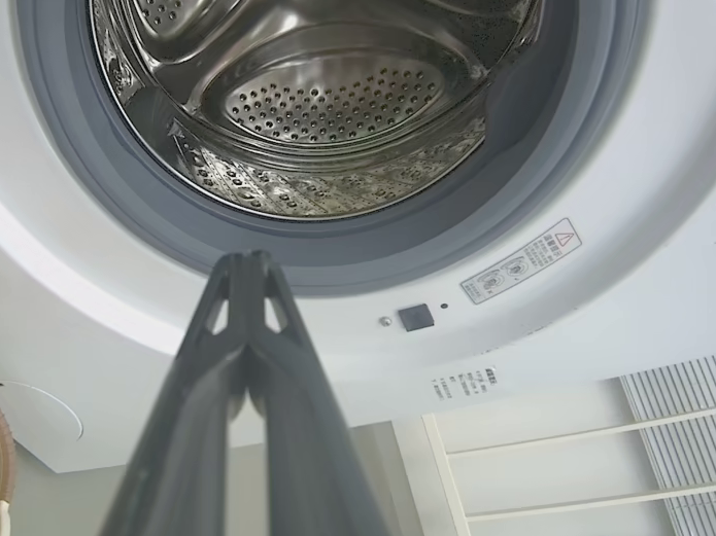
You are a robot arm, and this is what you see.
Query: Which sits in front relative to the camera, pixel (368,48) or pixel (27,256)?
A. pixel (368,48)
B. pixel (27,256)
Result: B. pixel (27,256)
Query: Which sits in front relative to the camera, pixel (507,285) or pixel (370,90)?
A. pixel (370,90)
B. pixel (507,285)
Result: B. pixel (507,285)
Query: Which sits in front relative to the camera, pixel (151,30) or pixel (411,220)?
A. pixel (411,220)
B. pixel (151,30)
Result: A. pixel (411,220)
Query: i need the depth for pixel (365,341)
A. 16.8 inches
B. 51.0 inches
C. 29.2 inches
Result: A. 16.8 inches
Query: Not the pixel distance, the real one: how far is pixel (27,256) from pixel (411,220)?
A. 8.1 inches
B. 11.6 inches
Result: B. 11.6 inches
